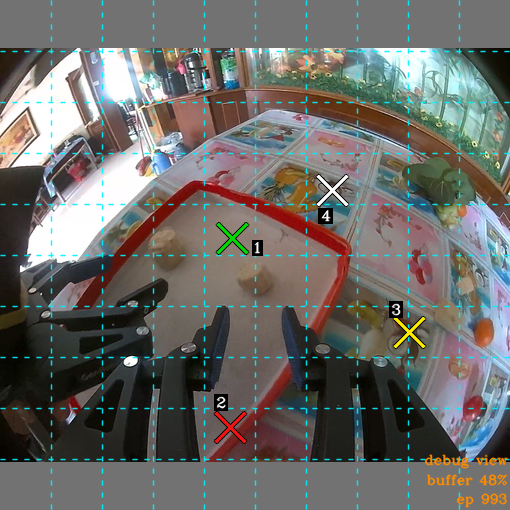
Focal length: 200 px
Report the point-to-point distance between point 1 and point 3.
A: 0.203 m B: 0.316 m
A
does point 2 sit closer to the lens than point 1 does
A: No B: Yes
B
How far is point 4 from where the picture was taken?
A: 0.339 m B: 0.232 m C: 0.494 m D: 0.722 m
B
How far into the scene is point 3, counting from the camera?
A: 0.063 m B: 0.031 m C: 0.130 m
C
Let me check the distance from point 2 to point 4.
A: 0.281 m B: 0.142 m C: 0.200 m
A
